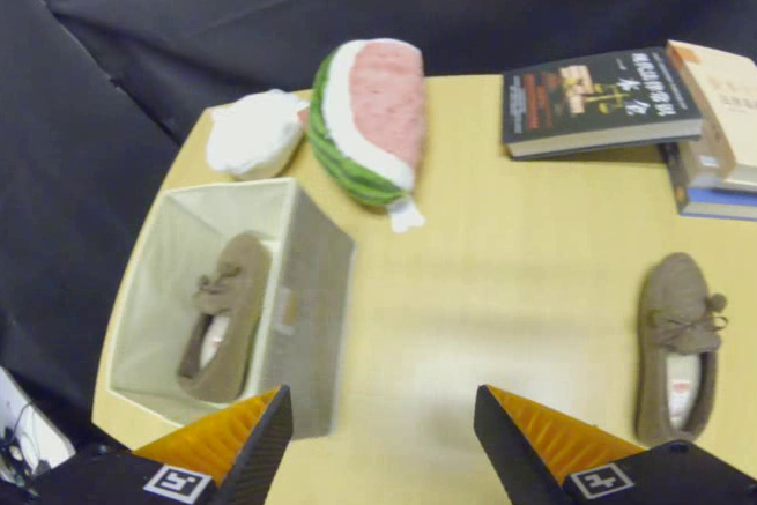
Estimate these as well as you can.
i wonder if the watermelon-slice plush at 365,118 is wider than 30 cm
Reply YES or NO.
NO
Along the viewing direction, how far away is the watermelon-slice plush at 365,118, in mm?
approx. 412 mm
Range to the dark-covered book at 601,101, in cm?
approx. 39.3 cm
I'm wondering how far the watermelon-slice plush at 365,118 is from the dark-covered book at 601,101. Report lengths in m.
approx. 0.300 m
